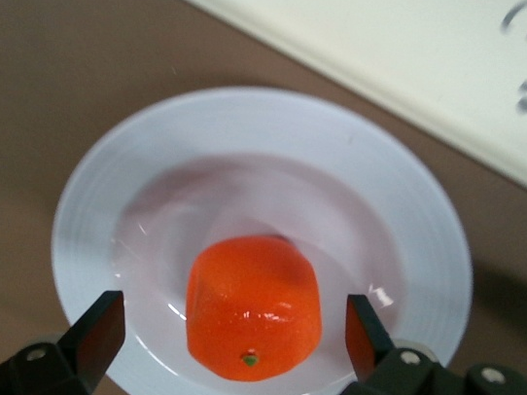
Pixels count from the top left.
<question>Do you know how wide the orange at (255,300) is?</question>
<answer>approx. 6.4 centimeters</answer>
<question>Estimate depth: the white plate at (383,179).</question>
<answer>approx. 17.8 centimeters</answer>
